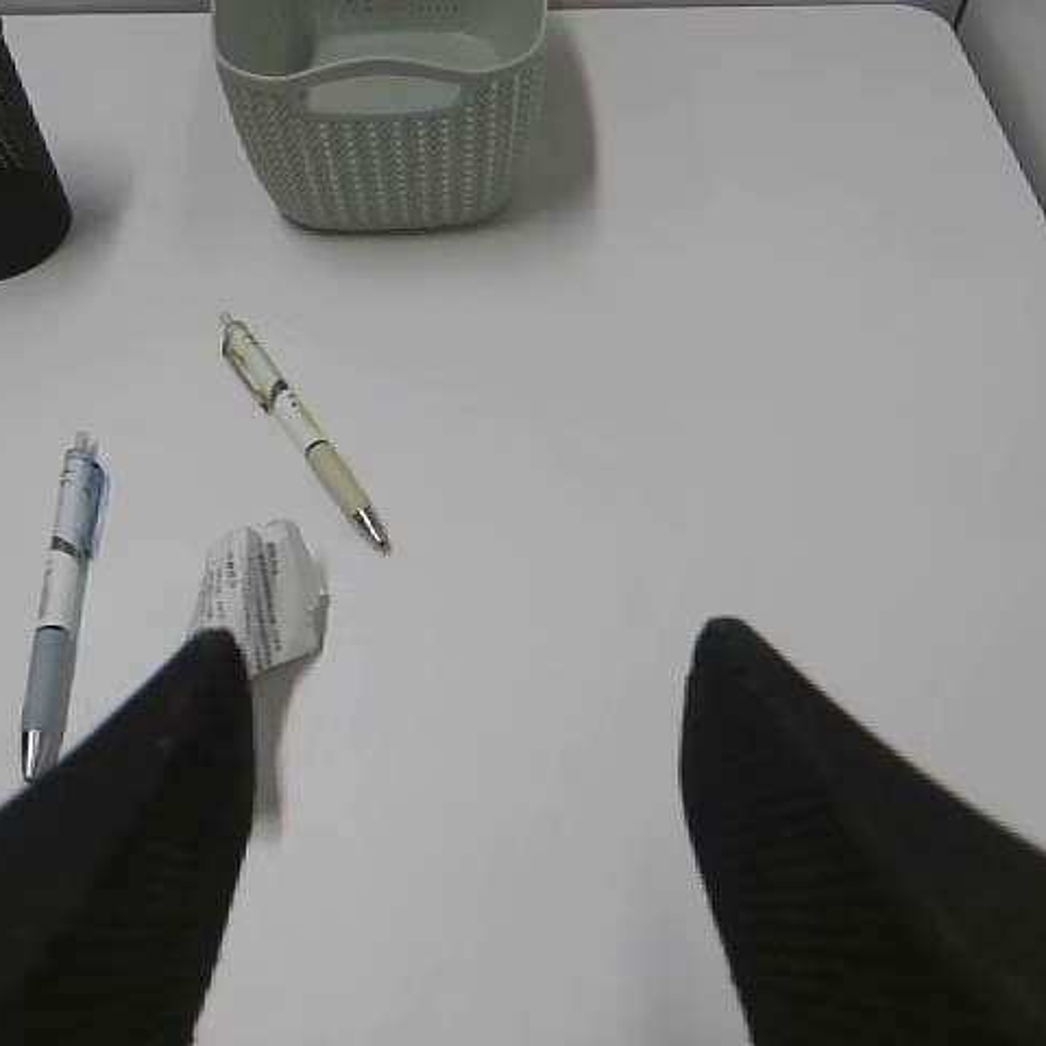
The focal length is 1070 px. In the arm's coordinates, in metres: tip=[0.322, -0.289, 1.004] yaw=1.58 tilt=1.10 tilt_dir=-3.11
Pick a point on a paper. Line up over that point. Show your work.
Paper: at (262, 582)
Where the gripper would land: below the picture
Error right in the picture ≈ -0.076 m
Error up in the picture ≈ 0.145 m
Picture right, in the arm's axes = (cos(yaw), sin(yaw)) = (cos(1.58), sin(1.58)) = (-0.009, 1.000)
Picture up, in the arm's axes = (-sin(yaw), cos(yaw)) = (-1.000, -0.009)
Move = error right × picture right + error up × picture up = -0.076 × (-0.009, 1.000) + 0.145 × (-1.000, -0.009) = (-0.144, -0.077) m
New position = tip + move = (0.322, -0.289) + (-0.144, -0.077) = (0.178, -0.366) m
Distance to move = √((-0.144)² + (-0.077)²) = 0.163 m
Lined up before the move (within 0.02 m)? 0.163 ≥ 0.02, so no
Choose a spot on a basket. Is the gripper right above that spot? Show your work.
Basket: at (382, 114)
Where the gripper would land: below the picture
Error right in the picture ≈ -0.036 m
Error up in the picture ≈ 0.344 m
Picture right, in the arm's axes = (cos(yaw), sin(yaw)) = (cos(1.58), sin(1.58)) = (-0.009, 1.000)
Picture up, in the arm's axes = (-sin(yaw), cos(yaw)) = (-1.000, -0.009)
Move = error right × picture right + error up × picture up = -0.036 × (-0.009, 1.000) + 0.344 × (-1.000, -0.009) = (-0.344, -0.039) m
New position = tip + move = (0.322, -0.289) + (-0.344, -0.039) = (-0.022, -0.328) m
Distance to move = √((-0.344)² + (-0.039)²) = 0.346 m
Lined up (within 0.02 m)? 0.346 ≥ 0.02, so no
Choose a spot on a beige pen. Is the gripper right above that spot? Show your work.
Beige pen: at (247, 358)
Where the gripper would land: below the picture
Error right in the picture ≈ -0.099 m
Error up in the picture ≈ 0.274 m
Picture right, in the arm's axes = (cos(yaw), sin(yaw)) = (cos(1.58), sin(1.58)) = (-0.009, 1.000)
Picture up, in the arm's axes = (-sin(yaw), cos(yaw)) = (-1.000, -0.009)
Move = error right × picture right + error up × picture up = -0.099 × (-0.009, 1.000) + 0.274 × (-1.000, -0.009) = (-0.273, -0.101) m
New position = tip + move = (0.322, -0.289) + (-0.273, -0.101) = (0.049, -0.390) m
Distance to move = √((-0.273)² + (-0.101)²) = 0.291 m
Lined up (within 0.02 m)? 0.291 ≥ 0.02, so no
